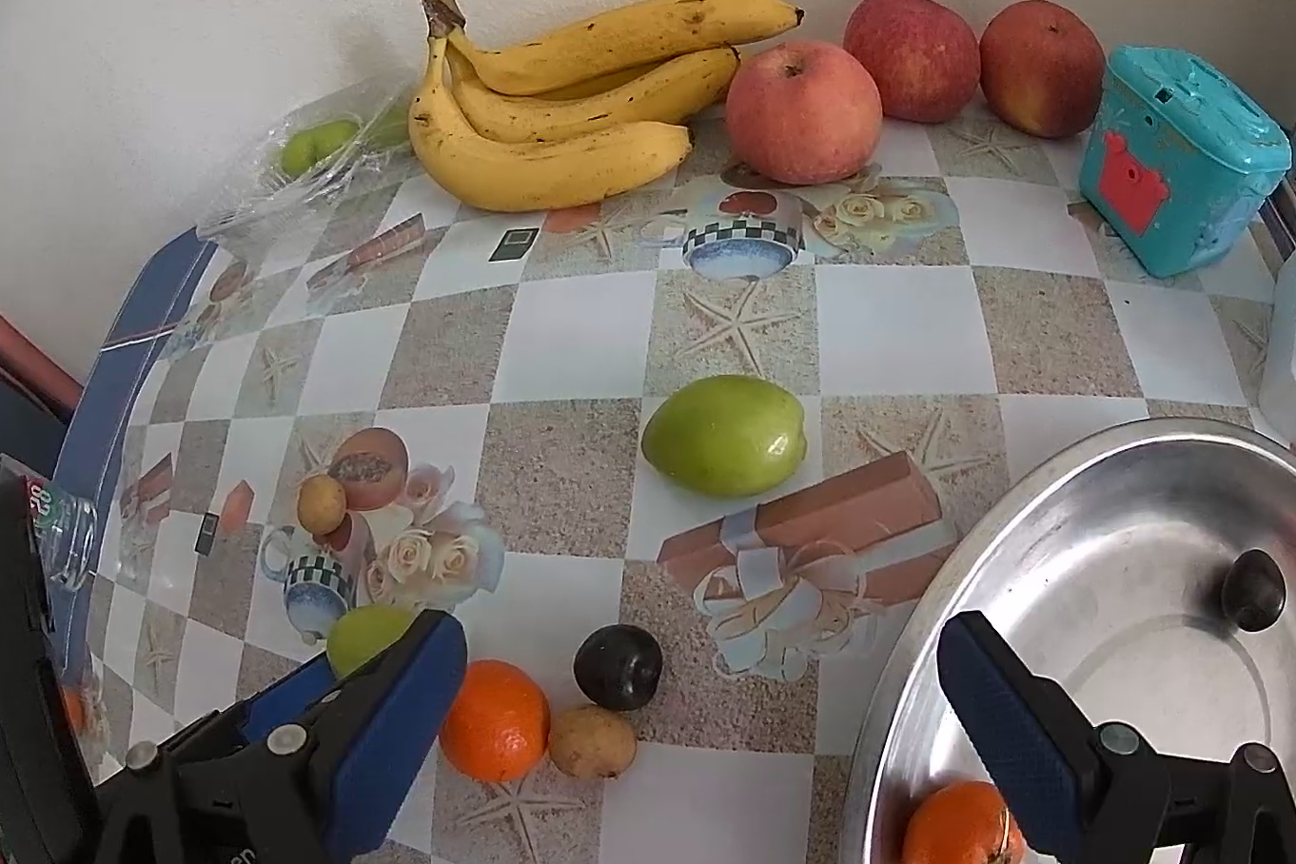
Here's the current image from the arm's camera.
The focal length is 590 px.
Which side of the teal box located at <1147, 164> do I nudge, left or right, so it ends up closer to the middle of the image?
right

If the image were mistakenly rotated 180 degrees, which side of centre would the steel bowl located at <1099, 563> land on, right or left?
left

Compared with panning left, does panning the camera right carry more or less chance of the teal box located at <1147, 164> blocking the middle of the view?
more

